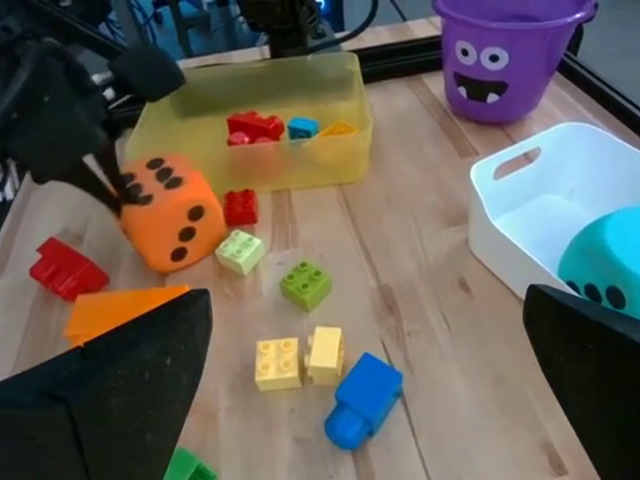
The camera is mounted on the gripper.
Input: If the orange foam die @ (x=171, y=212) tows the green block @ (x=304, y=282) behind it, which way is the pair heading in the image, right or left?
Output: left
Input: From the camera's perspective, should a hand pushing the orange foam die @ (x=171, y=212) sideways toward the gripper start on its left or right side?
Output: left
